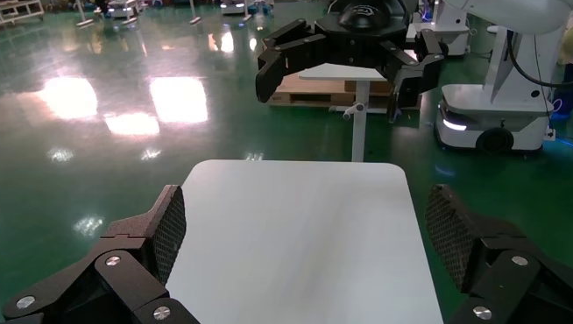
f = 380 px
### How far does the camera sit from the spot at pixel (48, 221) (metres)?
1.76 m.

### Please tell me the depth of the spot at pixel (197, 112) as seen from the camera. Answer in metres.
2.74 m.

### Tell me which of the spot at pixel (433, 144) and the spot at pixel (278, 273) is more distant from the lens.
The spot at pixel (433, 144).

### Estimate the camera's range to the spot at pixel (89, 138). Answer in metres.
2.41 m.

### Could you estimate how far the spot at pixel (200, 143) is from the camera (metres)?
2.39 m.

